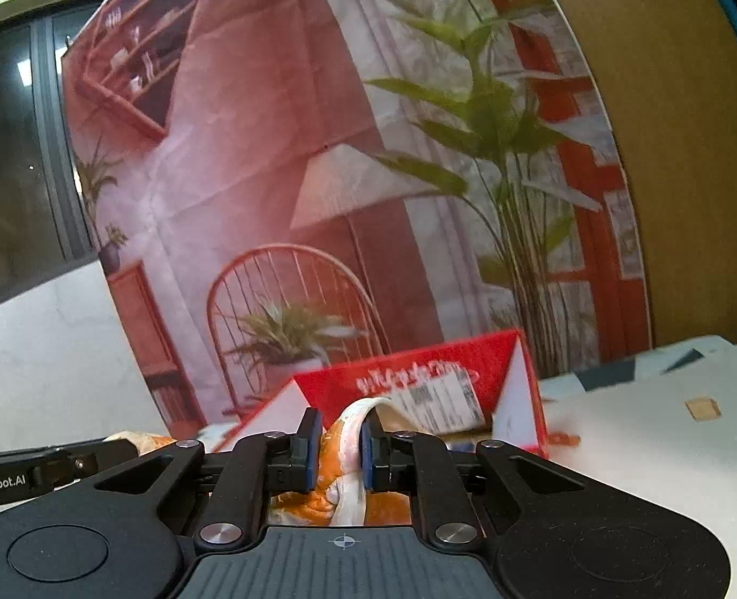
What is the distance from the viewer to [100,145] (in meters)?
0.86

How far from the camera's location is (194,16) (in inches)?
26.81

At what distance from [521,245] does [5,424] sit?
5.003 ft

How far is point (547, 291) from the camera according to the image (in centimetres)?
64.5

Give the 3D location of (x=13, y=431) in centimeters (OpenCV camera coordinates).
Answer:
(-114.9, 41.4, 86.3)

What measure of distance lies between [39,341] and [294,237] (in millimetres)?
965

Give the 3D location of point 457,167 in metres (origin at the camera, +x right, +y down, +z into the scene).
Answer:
(0.151, -0.223, 0.643)

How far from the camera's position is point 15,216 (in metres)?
1.04

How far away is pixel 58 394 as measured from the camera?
0.98 m

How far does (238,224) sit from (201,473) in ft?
2.56

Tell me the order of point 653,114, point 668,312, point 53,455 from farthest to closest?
point 668,312
point 653,114
point 53,455

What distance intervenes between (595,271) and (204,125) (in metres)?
0.82

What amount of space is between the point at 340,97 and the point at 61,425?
1.26 m

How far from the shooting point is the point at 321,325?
2.629 feet

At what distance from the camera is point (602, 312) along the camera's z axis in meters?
0.61

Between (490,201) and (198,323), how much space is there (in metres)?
0.70

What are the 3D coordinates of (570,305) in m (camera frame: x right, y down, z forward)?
(0.351, 0.006, 0.634)

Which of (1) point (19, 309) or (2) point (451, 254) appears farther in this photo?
(1) point (19, 309)

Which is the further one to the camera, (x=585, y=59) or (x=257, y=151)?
(x=257, y=151)

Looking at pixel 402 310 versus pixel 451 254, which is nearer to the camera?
pixel 451 254

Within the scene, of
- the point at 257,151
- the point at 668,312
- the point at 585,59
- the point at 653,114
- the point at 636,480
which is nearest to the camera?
the point at 636,480

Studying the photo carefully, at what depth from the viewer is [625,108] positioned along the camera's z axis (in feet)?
1.64

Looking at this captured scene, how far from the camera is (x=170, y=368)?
0.97 m
